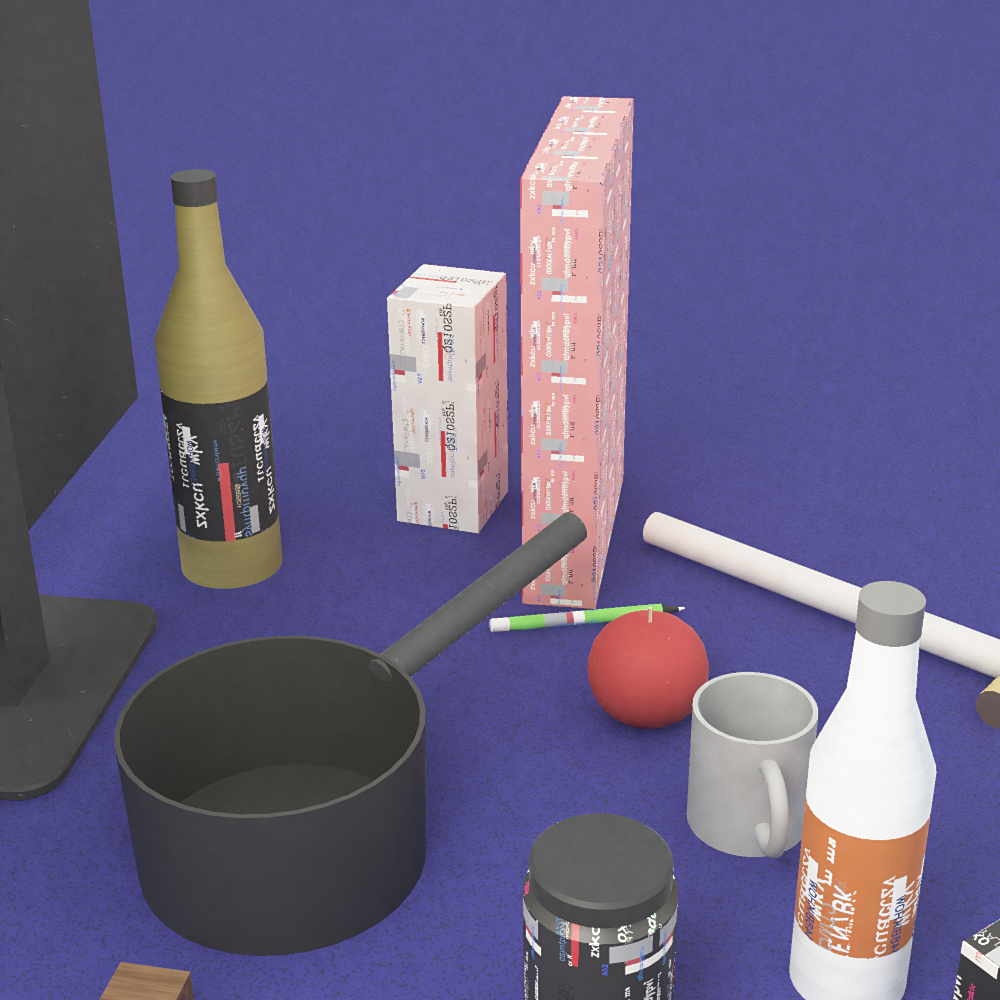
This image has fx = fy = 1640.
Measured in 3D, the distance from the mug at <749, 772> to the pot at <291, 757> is 11.3 inches.
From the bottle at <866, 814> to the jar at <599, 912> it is 5.4 inches.
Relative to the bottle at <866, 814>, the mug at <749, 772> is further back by 5.6 inches.
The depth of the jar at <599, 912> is 29.2 inches.
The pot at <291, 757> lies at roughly 39.9 inches from the camera.
